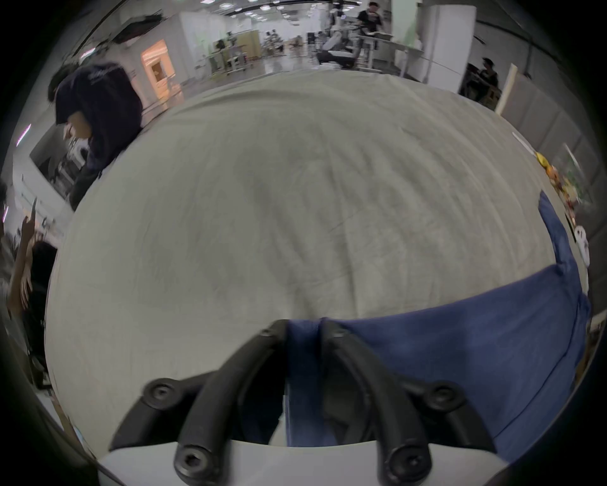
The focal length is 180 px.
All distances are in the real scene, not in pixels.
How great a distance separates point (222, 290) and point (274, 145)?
20.9cm

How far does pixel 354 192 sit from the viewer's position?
0.603ft

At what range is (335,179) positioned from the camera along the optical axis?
0.195m

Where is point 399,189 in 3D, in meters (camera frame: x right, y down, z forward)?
(0.110, -0.062, 0.183)

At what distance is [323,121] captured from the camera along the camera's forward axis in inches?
10.29

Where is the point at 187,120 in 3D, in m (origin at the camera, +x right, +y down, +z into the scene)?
(-0.341, -0.363, 0.376)

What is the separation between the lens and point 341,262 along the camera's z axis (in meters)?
0.151

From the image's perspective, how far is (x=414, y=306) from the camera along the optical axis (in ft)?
0.419

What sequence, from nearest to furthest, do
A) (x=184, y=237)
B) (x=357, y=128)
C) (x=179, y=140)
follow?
(x=184, y=237), (x=357, y=128), (x=179, y=140)

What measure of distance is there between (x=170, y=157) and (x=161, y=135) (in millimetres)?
239

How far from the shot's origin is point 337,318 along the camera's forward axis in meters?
0.131

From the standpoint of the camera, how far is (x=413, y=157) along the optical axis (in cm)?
20.9

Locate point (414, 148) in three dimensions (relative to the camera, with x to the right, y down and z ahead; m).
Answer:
(0.171, -0.147, 0.219)

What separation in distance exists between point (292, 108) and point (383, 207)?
11.32 inches

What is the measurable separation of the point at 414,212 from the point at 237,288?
0.631 ft

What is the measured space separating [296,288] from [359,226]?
0.082m

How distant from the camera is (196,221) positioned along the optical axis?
0.189 meters

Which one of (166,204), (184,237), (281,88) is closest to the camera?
(184,237)

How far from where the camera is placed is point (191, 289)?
0.498 ft

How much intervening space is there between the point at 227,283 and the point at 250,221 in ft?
0.221

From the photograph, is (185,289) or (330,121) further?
(330,121)

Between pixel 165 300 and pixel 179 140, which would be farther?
pixel 179 140

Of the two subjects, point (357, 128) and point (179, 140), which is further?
point (179, 140)
